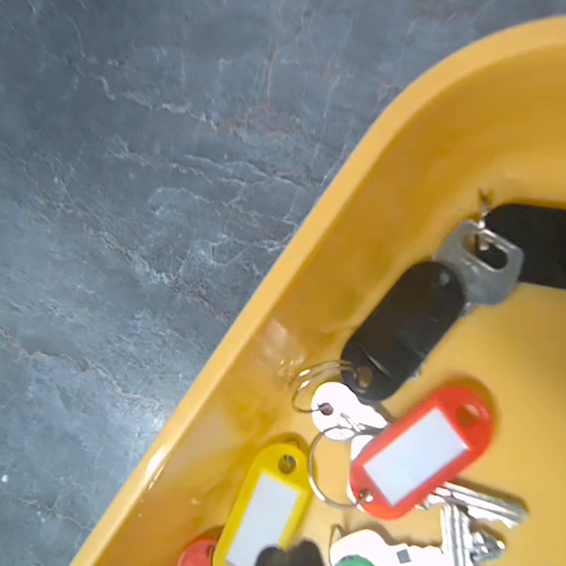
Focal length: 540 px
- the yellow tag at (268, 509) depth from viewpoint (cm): 18
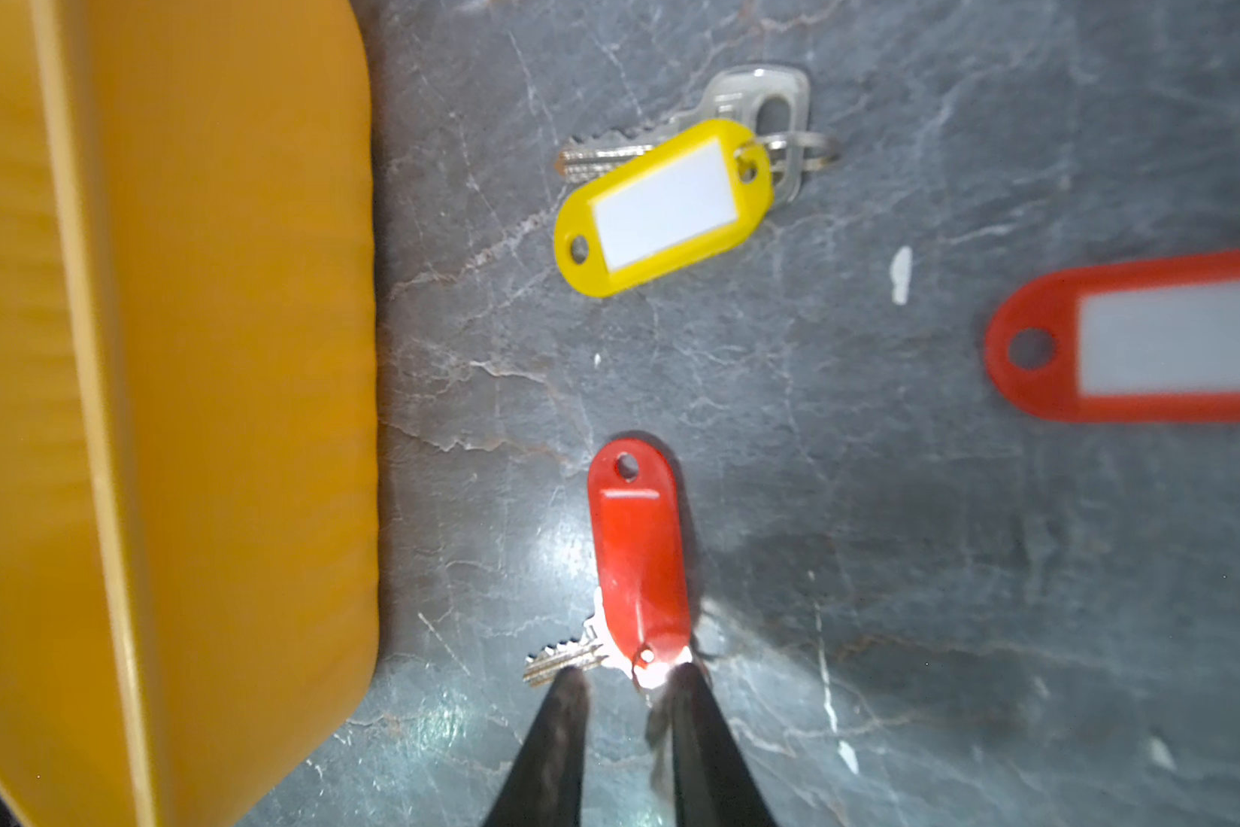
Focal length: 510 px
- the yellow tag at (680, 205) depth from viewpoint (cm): 10
